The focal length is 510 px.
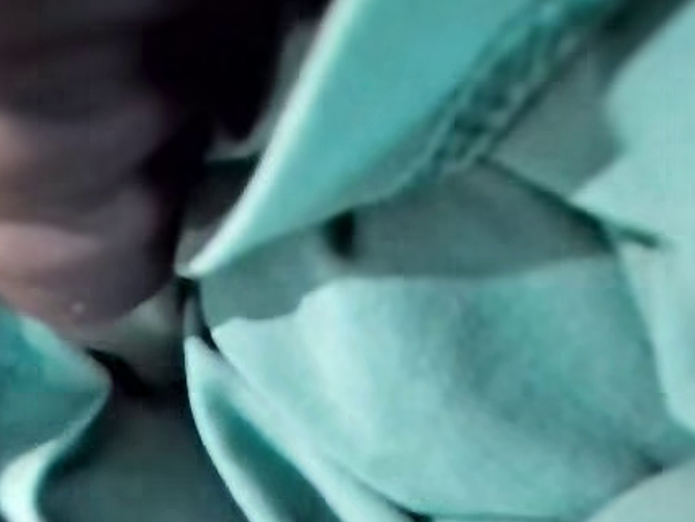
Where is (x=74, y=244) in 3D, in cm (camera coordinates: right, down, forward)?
(-3.6, -0.2, 6.7)

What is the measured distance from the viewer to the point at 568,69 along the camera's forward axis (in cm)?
6.0

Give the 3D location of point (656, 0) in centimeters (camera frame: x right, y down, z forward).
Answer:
(3.3, -2.7, 5.6)

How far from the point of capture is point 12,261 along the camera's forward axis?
0.216ft

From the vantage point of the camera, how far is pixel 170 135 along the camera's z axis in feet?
0.214

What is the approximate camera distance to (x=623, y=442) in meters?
0.063

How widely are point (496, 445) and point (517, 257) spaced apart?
0.024 m

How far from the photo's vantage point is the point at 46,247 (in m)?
0.066

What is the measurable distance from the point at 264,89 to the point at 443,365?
4.2cm

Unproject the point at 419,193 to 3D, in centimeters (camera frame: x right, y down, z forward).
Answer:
(1.0, -0.9, 6.8)

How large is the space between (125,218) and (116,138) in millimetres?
11

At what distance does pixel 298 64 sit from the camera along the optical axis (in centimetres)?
6.6

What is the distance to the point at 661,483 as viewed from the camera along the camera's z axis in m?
0.061

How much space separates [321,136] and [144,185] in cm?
2.7

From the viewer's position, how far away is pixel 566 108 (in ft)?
0.202

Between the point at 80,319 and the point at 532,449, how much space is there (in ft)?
0.213

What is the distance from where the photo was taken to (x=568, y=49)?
59mm
